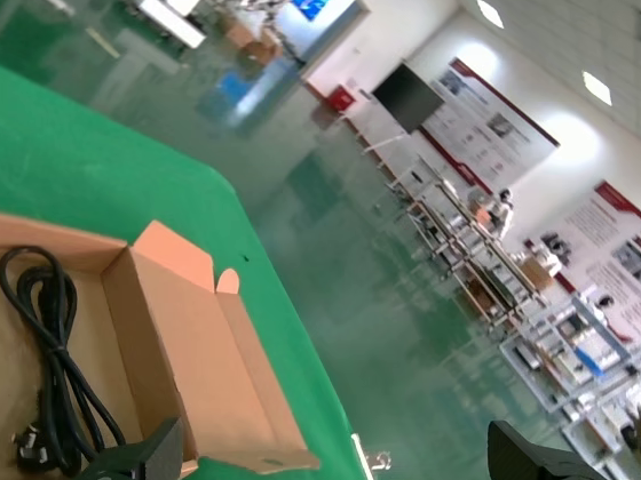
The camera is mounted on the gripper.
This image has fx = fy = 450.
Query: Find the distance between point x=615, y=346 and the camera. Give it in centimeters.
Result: 393.9 centimeters
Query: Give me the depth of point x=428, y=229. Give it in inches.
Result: 212.0 inches
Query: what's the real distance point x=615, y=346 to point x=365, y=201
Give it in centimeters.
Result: 266.6 centimeters
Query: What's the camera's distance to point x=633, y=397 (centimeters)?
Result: 370.3 centimeters
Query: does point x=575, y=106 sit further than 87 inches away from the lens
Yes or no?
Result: yes
